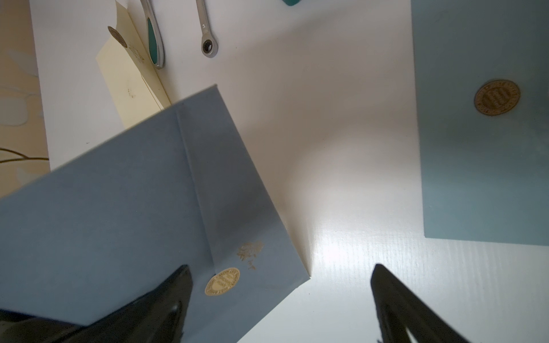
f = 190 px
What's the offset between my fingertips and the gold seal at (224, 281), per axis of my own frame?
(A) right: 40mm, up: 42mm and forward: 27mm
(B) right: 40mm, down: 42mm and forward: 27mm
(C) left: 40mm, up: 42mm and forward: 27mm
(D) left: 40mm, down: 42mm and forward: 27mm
D
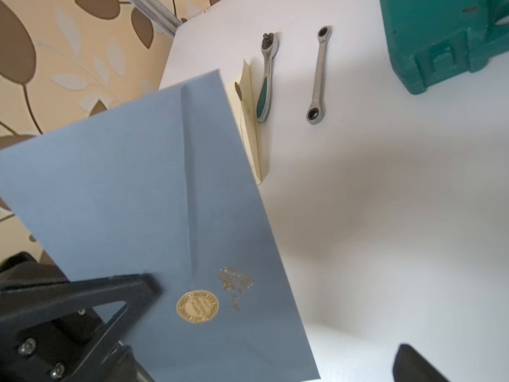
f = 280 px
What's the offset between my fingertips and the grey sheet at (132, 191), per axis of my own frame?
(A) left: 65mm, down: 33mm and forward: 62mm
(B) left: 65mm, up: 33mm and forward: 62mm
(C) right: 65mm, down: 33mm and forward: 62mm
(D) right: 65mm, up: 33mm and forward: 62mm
B
